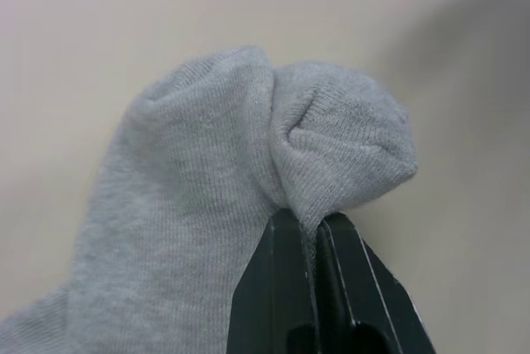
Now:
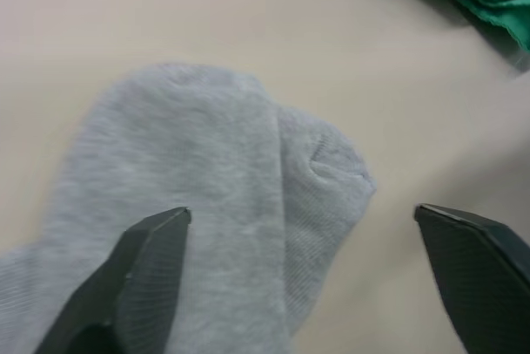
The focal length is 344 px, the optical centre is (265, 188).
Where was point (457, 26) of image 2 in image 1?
out of view
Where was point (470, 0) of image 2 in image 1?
out of view
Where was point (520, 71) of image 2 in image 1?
out of view
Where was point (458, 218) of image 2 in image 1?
on the gripper
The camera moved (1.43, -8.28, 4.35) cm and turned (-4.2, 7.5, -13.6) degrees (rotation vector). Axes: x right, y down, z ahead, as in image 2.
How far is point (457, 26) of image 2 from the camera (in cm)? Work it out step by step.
Match in image 1: out of view, so can't triangulate
Depth by eye ≈ 20.0 cm
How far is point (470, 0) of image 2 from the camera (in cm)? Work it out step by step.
Match in image 1: out of view, so can't triangulate
Depth by eye ≈ 21.1 cm
